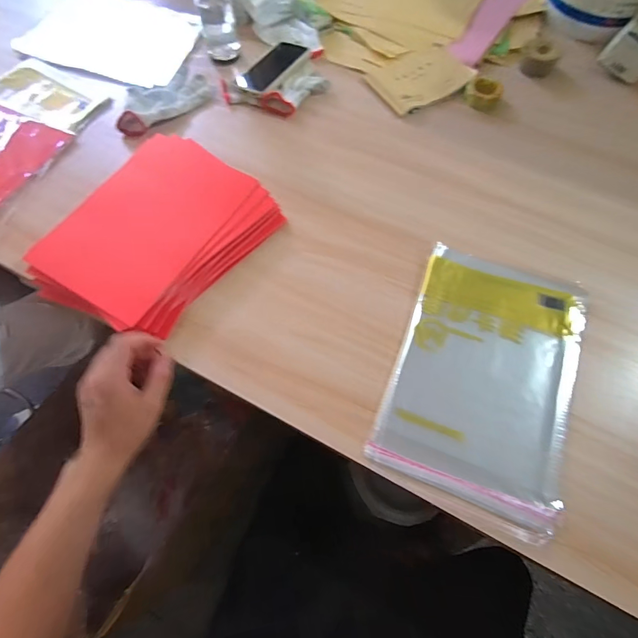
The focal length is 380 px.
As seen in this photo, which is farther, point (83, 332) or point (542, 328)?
point (83, 332)

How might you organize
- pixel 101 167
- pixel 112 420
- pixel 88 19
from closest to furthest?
pixel 112 420 < pixel 101 167 < pixel 88 19

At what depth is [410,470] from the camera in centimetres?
45.7

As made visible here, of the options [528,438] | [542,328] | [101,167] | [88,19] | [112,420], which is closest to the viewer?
[112,420]

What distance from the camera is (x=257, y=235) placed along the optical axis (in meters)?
0.59

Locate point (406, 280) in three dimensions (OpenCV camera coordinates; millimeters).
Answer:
(131, -58, 565)

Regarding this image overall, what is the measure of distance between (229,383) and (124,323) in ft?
0.53

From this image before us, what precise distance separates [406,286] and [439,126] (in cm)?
34.4

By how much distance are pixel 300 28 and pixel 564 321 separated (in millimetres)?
778

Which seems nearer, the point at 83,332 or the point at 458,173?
the point at 458,173

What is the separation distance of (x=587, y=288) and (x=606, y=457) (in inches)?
9.38

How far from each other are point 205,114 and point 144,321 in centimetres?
43.9

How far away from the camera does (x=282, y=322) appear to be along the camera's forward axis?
0.54 meters

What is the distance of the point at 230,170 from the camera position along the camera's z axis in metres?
0.61

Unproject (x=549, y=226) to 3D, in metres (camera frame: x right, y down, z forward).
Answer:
(0.377, -0.152, 0.615)

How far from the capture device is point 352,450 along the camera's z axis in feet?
1.54

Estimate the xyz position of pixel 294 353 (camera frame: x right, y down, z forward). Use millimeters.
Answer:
(-34, 49, 532)

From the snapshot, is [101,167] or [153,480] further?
[153,480]

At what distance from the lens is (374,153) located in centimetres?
66.0

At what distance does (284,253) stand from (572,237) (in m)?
0.46

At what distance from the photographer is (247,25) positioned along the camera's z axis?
31.49 inches

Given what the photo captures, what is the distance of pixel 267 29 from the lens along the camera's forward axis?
0.79 m

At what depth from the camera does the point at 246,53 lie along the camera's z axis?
2.548 ft
